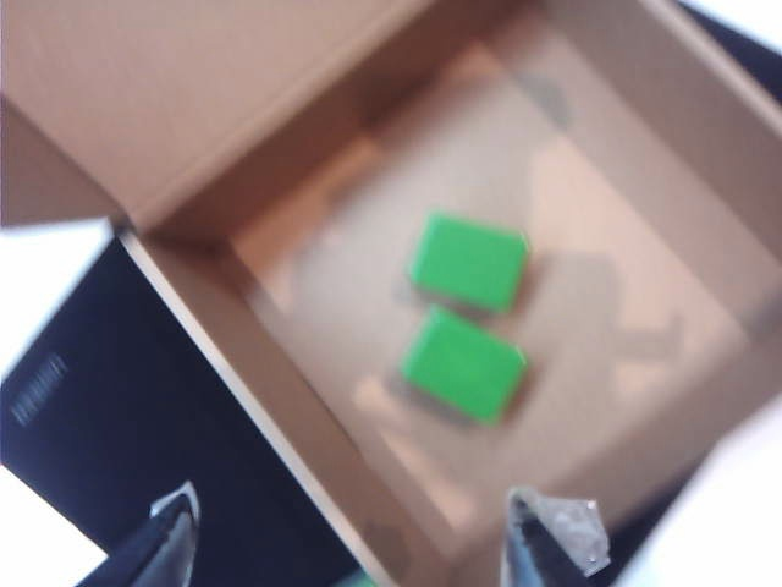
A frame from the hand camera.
What distance lies between the box at column 275, row 146 and the tips of the gripper (mm)? Format: JSON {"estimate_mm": 155}
